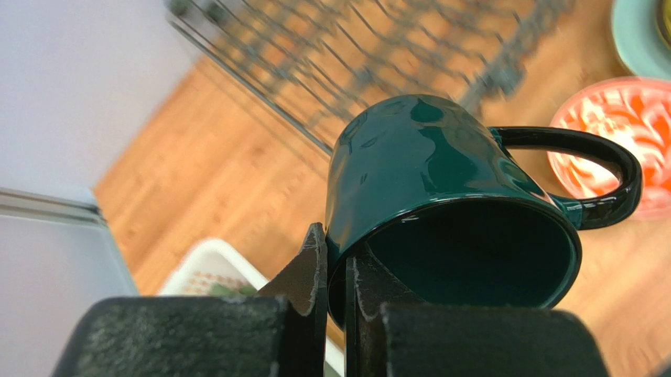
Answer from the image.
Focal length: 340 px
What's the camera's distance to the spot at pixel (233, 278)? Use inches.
approx. 15.2 inches

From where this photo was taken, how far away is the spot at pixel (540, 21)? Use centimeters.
approx. 37.2 centimeters

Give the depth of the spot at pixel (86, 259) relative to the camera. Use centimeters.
approx. 58.3 centimeters

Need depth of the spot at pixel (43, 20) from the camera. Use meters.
approx. 0.435 meters

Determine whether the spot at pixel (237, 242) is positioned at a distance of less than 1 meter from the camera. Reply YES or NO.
YES

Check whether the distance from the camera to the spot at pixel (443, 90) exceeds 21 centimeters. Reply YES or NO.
YES

